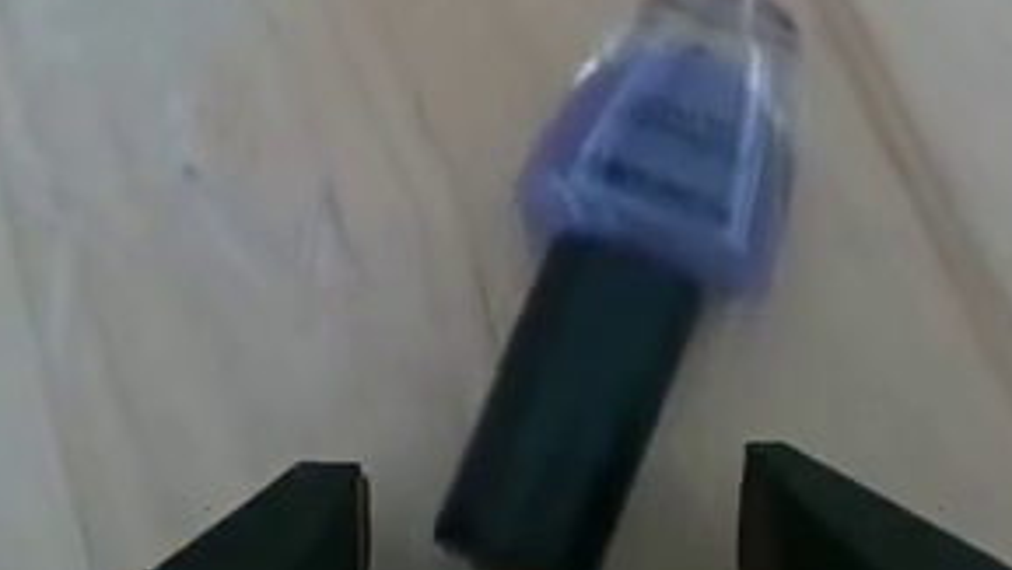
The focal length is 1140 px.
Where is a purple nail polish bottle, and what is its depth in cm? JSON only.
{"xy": [656, 183], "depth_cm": 10.9}
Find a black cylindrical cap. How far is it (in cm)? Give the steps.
Pixel: (600, 330)
Edge pixels: (496, 386), (647, 443)
Size in pixels = sqrt((647 - 496)**2 + (443 - 386)**2) = 161 px
True size ~ 1.5 cm
Depth = focal length * true size / size in pixels = 1140 * 1.5 / 161 = 10.6 cm
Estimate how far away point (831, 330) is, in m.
0.121
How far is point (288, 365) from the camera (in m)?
0.119
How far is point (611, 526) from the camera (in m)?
0.106
